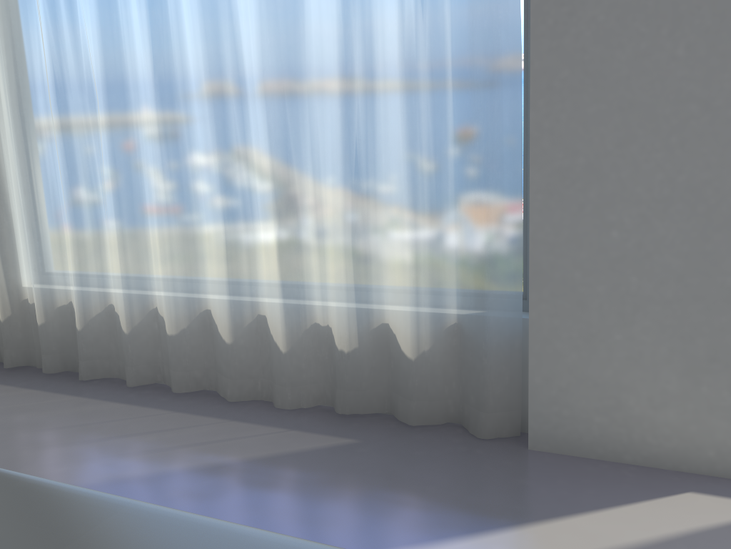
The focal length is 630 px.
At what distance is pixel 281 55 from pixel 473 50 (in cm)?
84

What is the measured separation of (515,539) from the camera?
195 cm

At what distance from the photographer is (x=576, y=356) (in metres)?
2.39

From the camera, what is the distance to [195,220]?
10.3ft

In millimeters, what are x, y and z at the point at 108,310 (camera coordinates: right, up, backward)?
(-1408, -198, -3474)

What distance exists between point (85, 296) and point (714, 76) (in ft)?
10.2

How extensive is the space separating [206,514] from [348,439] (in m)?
0.71

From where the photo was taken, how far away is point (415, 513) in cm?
211

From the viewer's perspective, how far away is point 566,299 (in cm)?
236

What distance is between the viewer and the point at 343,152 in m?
2.66

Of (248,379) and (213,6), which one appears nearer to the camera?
(213,6)

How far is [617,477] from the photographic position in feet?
7.49

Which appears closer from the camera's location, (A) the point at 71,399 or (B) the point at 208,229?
(B) the point at 208,229

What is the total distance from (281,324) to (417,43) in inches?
53.3

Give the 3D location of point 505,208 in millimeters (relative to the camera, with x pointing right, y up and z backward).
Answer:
(541, 256, -2455)

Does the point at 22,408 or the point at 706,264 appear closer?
the point at 706,264

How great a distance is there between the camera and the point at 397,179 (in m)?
2.61

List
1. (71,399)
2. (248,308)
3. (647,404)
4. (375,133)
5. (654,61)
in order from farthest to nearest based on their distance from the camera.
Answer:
(71,399)
(248,308)
(375,133)
(647,404)
(654,61)

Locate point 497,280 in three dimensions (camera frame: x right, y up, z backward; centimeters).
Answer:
(52, -2, -250)

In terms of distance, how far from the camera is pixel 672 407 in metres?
2.28

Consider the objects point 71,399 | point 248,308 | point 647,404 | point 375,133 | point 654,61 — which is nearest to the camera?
point 654,61

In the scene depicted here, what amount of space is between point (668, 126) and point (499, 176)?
1.97 feet

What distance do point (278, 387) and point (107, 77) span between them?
1.73 metres
